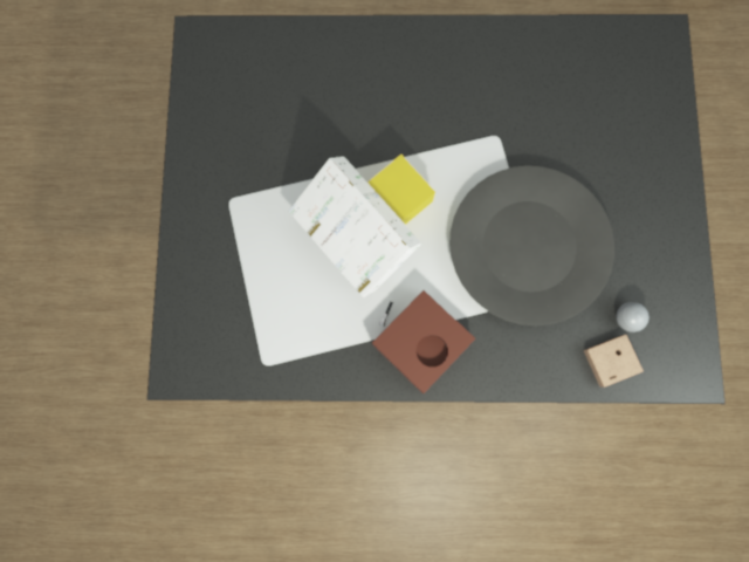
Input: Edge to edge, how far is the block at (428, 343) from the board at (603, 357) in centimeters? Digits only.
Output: 16
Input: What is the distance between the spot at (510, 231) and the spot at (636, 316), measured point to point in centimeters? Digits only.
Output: 21
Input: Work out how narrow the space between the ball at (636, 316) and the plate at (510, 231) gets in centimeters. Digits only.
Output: 3
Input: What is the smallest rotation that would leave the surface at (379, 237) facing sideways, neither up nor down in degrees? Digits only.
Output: 54
